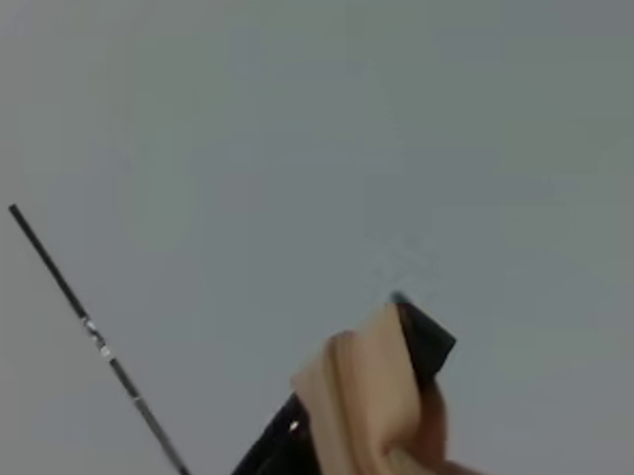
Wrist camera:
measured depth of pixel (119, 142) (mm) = 711
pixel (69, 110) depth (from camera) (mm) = 707
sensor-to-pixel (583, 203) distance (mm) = 740
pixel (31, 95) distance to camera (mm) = 704
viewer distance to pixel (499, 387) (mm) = 745
